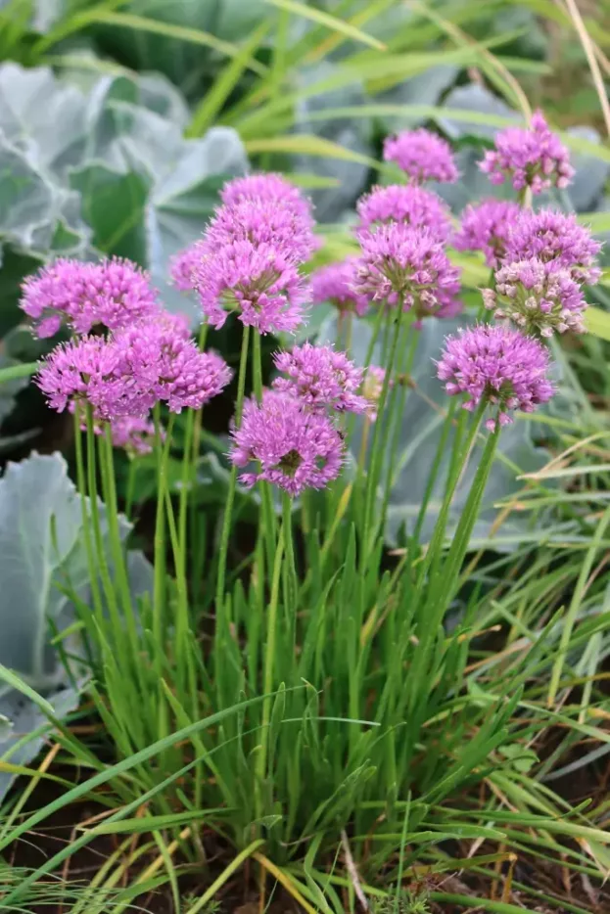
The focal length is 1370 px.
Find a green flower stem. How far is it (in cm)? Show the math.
Pixel: (268, 671)
Opposite edges: (258, 816), (282, 525)
Size in the image = sqrt((282 - 258)**2 + (816 - 525)**2) = 292 px
Physical size ~ 14.2 cm
Depth = focal length * physical size / size in the image = 1370 * 14.2 / 292 = 66.6 cm
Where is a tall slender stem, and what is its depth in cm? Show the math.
Pixel: (232, 479)
Opposite edges: (218, 611), (246, 325)
Size in the image = sqrt((246 - 218)**2 + (611 - 325)**2) = 287 px
Physical size ~ 14.0 cm
Depth = focal length * physical size / size in the image = 1370 * 14.0 / 287 = 66.8 cm
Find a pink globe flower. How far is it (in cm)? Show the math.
Pixel: (496, 371)
Opposite edges: (443, 353), (553, 389)
Size in the image = sqrt((553 - 443)**2 + (389 - 353)**2) = 116 px
Physical size ~ 5.1 cm
Depth = focal length * physical size / size in the image = 1370 * 5.1 / 116 = 60.2 cm
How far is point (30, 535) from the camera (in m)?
0.848
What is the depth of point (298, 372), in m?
0.603
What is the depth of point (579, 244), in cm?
62.2
